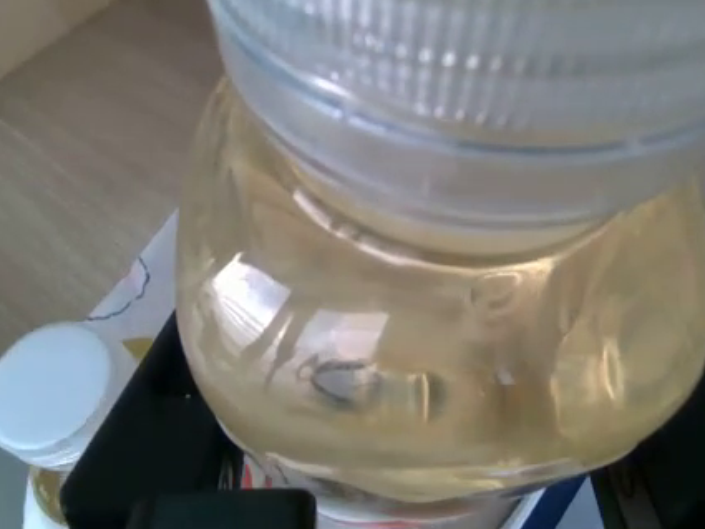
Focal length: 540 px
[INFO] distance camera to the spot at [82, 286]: 39.3 cm
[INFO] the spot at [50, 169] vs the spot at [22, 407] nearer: The spot at [22, 407]
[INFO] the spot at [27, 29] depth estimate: 51.7 cm
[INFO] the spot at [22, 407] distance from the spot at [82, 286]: 26.4 cm
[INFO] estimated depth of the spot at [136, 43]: 55.2 cm
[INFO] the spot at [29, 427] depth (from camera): 14.8 cm
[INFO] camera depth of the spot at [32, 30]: 52.1 cm
